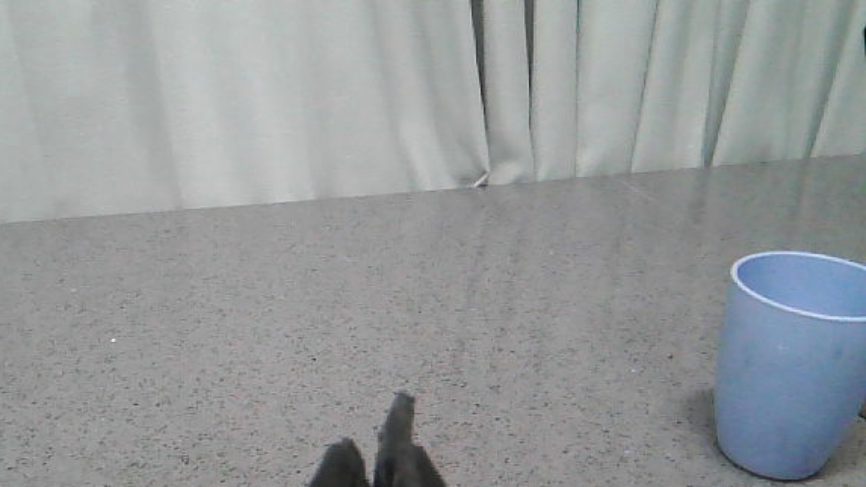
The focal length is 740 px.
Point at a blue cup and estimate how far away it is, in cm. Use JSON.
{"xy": [791, 365], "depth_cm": 35.8}
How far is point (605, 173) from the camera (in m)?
0.881
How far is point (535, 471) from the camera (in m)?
0.410
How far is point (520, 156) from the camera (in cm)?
84.8
